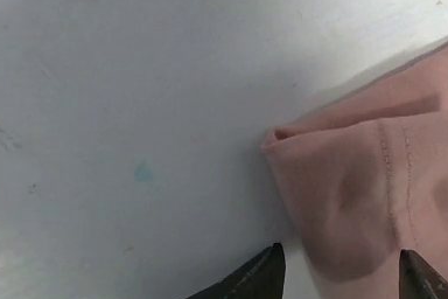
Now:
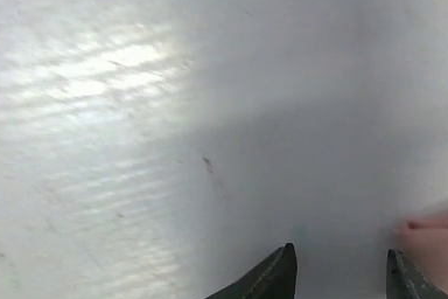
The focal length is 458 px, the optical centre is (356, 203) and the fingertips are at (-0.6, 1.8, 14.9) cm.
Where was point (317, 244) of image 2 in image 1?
[169, 184]
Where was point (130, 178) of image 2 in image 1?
out of view
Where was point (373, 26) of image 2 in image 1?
out of view
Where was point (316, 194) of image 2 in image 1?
[151, 120]
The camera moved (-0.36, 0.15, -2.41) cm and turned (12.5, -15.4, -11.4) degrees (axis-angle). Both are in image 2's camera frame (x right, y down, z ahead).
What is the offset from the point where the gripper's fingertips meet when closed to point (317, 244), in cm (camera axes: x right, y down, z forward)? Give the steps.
Match in image 1: (169, 184)
Lens distortion: small
Corrected for the turn = (169, 184) rotated by (-12.5, 15.4, 11.4) degrees = (297, 260)
Shift in x = 297 − 317 = -20 px
Pixels from centre = 297 − 356 = -59 px
Depth = (focal length × move right − pixels from centre × move ahead) / shift = (458 × (-0.36) − (-59) × (-2.41)) / (-20) = (-164.88 − 142.19) / (-20) = -307.07 / (-20) = 15.4 cm
Right of the camera = (x − centre x) × depth / focal length = (317 − 356) × 15.4 / 458 = -1.3 cm
Down from the camera = (y − centre y) × depth / focal length = (244 − 203) × 15.4 / 458 = 1.4 cm
Offset = (right, down, depth) − fingertips = (-1.3, 1.4, 15.4) − (-0.6, 1.8, 14.9) = (-0.7, -0.4, 0.5) cm
If I closed now, would that point be between the fingertips? maybe
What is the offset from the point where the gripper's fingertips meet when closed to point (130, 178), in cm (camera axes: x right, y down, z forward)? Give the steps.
Match in image 1: out of view, so can't triangulate
Depth by eye ≈ 13.3 cm
Right of the camera = (x − centre x) × depth / focal length = (130 − 356) × 13.3 / 458 = -6.6 cm
Down from the camera = (y − centre y) × depth / focal length = (178 − 203) × 13.3 / 458 = -0.7 cm
Offset = (right, down, depth) − fingertips = (-6.6, -0.7, 13.3) − (-0.6, 1.8, 14.9) = (-6.0, -2.5, -1.6) cm
If I closed now, would that point be between the fingertips? no
